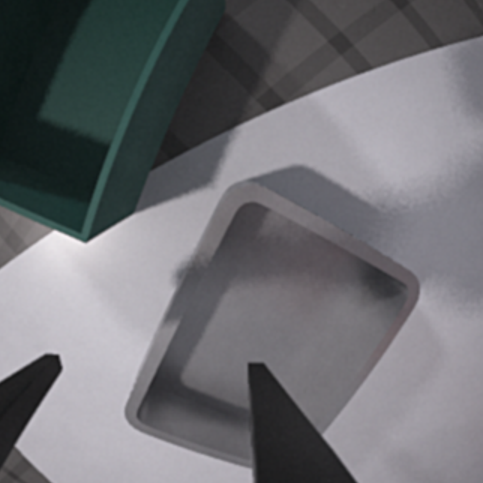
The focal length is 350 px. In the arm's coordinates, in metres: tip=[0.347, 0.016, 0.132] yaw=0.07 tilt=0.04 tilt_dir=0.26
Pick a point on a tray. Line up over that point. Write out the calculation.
Tray: at (269, 318)
Spot straight below the gripper: (162, 326)
Offset right in the image ~ 0.051 m
Offset up in the image ~ -0.014 m (measured in the arm's xy plane; from this camera angle, the point appears above the landing spot)
Image right, in the arm's axes = (cos(yaw), sin(yaw)) = (cos(0.07), sin(0.07)) = (0.998, 0.070)
Image up, in the arm's axes = (-sin(yaw), cos(yaw)) = (-0.070, 0.998)
Move = offset right * image right + offset up * image up = 0.051 * (0.998, 0.070) + (-0.014) * (-0.070, 0.998) = (0.052, -0.010) m
Goal = tip + move = (0.347, 0.016) + (0.052, -0.010) = (0.399, 0.006) m
Distance to move = sqrt(0.052**2 + (-0.010)**2) = 0.053 m
Lined up before the move (within 0.02 m)? 0.053 >= 0.02, so no
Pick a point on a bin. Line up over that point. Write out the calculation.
Bin: at (72, 63)
Spot straight below the gripper: (162, 326)
Offset right in the image ~ -0.051 m
Offset up in the image ~ 0.126 m
Image right, in the arm's axes = (cos(yaw), sin(yaw)) = (cos(0.07), sin(0.07)) = (0.998, 0.070)
Image up, in the arm's axes = (-sin(yaw), cos(yaw)) = (-0.070, 0.998)
Move = offset right * image right + offset up * image up = -0.051 * (0.998, 0.070) + 0.126 * (-0.070, 0.998) = (-0.060, 0.122) m
Goal = tip + move = (0.347, 0.016) + (-0.060, 0.122) = (0.287, 0.138) m
Distance to move = sqrt((-0.060)**2 + 0.122**2) = 0.136 m
Lined up before the move (within 0.02 m)? 0.136 >= 0.02, so no
